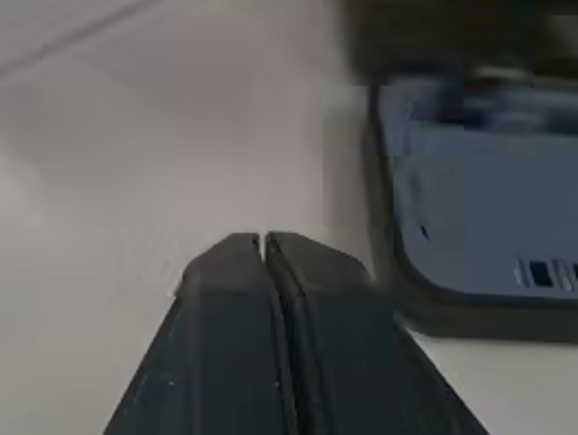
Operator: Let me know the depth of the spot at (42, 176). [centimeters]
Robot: 22.4
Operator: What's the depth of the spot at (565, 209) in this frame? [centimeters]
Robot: 22.1
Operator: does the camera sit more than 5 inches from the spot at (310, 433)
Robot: no
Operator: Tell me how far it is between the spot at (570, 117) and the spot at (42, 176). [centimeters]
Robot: 14.0
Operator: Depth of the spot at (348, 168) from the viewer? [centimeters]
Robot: 24.3
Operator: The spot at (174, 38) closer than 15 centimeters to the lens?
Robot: no
